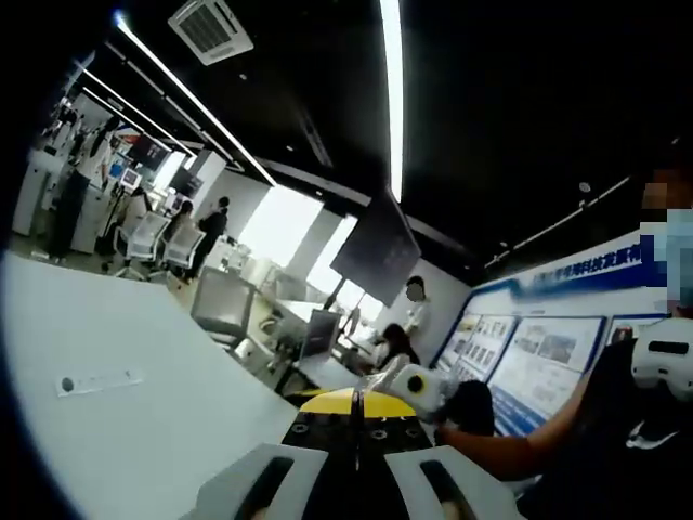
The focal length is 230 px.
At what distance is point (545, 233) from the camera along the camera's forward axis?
1904 millimetres

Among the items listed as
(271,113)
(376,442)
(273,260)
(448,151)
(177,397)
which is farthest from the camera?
(273,260)

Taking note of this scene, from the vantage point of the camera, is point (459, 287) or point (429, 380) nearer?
point (429, 380)

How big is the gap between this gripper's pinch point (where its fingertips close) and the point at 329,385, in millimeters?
807

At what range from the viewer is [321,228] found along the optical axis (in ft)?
15.971

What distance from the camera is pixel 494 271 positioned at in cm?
336.6

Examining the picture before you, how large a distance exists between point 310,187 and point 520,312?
15.024ft

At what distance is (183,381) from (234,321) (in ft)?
2.906

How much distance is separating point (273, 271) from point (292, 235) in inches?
36.98

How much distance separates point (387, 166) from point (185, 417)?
3.408m

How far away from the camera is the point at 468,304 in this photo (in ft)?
13.164

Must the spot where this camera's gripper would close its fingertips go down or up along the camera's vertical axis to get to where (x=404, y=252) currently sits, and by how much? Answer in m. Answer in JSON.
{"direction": "up", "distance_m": 0.186}

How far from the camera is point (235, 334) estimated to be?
51.21 inches

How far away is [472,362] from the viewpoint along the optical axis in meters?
2.499

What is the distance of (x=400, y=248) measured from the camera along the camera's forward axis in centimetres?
101.3

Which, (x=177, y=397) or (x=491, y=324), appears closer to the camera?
(x=177, y=397)

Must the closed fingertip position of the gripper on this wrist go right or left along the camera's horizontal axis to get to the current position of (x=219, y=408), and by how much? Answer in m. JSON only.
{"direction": "left", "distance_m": 0.387}

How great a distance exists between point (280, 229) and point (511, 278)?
181.23 inches

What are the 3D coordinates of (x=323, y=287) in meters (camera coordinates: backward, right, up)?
(-4.655, -0.718, -0.117)

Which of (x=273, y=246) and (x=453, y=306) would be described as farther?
(x=273, y=246)

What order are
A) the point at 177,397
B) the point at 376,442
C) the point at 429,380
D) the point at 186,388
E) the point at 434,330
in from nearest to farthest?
the point at 376,442 < the point at 429,380 < the point at 177,397 < the point at 186,388 < the point at 434,330

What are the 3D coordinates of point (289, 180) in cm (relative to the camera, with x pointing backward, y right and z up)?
(-478.8, -159.7, 235.7)

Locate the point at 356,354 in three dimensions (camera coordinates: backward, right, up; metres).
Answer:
(-1.949, -0.014, -0.640)

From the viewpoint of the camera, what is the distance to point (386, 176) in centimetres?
326.1

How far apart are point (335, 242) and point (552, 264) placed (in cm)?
400.4

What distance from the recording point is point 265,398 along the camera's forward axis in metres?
0.677

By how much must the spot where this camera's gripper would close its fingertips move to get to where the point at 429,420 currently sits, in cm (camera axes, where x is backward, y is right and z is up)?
(-12.9, 9.7, -13.4)
